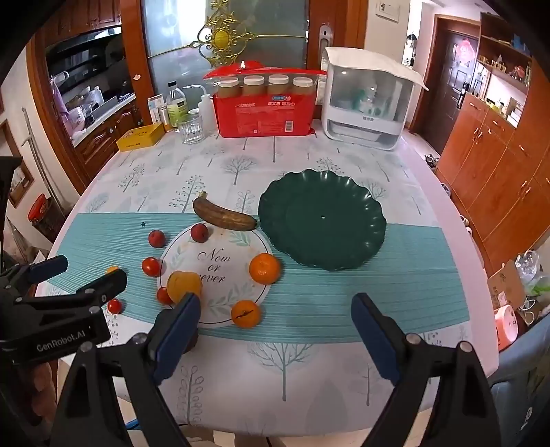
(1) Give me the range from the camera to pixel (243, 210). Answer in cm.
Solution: Approximately 40.9 cm.
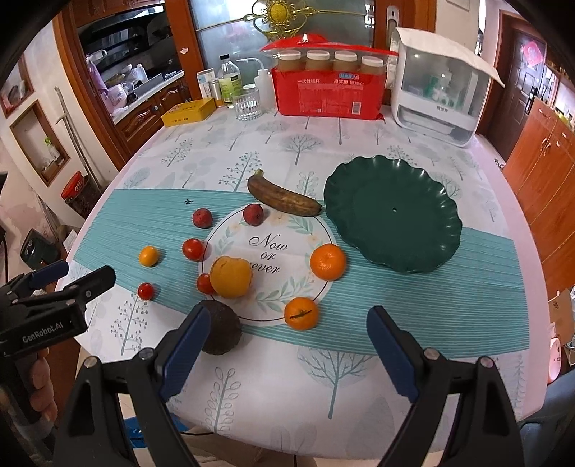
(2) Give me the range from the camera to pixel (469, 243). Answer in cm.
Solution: Approximately 28.8 cm.
